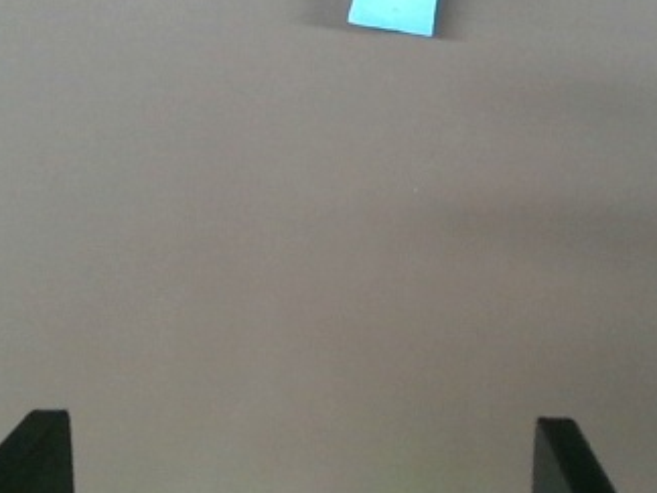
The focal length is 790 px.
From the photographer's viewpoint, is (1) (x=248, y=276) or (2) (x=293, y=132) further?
(1) (x=248, y=276)

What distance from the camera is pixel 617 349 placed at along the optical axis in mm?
674

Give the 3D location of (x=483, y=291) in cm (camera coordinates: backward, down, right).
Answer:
(-66.2, 3.6, 13.0)

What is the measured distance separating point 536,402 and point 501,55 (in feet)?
0.999

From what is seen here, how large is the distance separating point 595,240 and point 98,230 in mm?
411

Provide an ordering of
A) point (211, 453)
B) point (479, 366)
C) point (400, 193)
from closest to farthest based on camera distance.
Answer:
1. point (400, 193)
2. point (479, 366)
3. point (211, 453)

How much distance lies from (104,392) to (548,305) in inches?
15.55

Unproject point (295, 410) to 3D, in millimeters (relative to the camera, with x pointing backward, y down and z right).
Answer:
(-713, 143, -29)

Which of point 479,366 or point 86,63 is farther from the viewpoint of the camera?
point 479,366

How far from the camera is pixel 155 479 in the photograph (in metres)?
0.748

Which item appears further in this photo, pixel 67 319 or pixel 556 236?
pixel 67 319

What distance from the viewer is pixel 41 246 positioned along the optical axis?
67.2cm

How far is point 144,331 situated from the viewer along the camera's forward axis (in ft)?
2.278

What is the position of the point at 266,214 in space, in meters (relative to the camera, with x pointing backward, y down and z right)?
(-0.649, -0.028, -0.050)

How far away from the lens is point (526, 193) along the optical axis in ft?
2.068

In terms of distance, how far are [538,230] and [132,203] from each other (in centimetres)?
33.4

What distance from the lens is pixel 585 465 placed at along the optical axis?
0.432ft

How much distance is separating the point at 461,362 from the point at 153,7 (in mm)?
388

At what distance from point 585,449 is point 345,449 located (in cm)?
60.4

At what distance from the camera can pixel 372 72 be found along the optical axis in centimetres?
60.3

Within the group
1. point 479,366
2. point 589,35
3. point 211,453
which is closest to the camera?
point 589,35

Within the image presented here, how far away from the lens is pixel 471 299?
2.182 feet

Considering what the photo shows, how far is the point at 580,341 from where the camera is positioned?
0.673 meters
